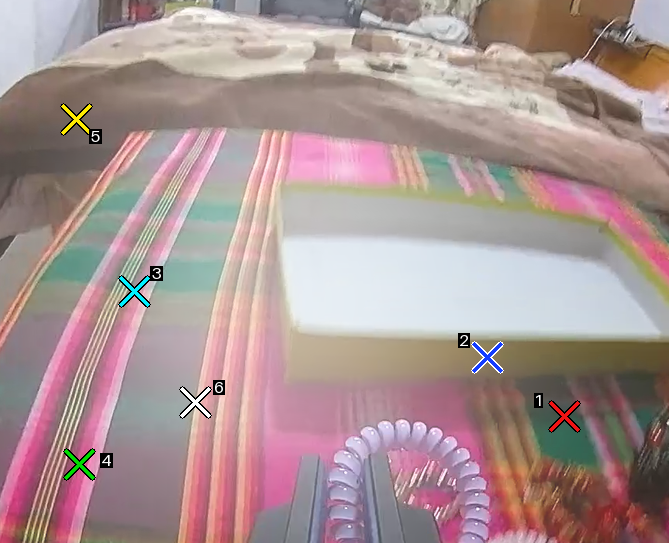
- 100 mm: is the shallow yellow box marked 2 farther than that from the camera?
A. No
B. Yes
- B.
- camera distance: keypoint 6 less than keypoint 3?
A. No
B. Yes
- B.
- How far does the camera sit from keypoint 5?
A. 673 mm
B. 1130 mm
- A.
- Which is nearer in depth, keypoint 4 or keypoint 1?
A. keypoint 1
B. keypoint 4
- B.
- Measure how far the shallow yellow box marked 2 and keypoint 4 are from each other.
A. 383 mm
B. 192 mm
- B.
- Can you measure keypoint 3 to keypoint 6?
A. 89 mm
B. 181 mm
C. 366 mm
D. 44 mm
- A.
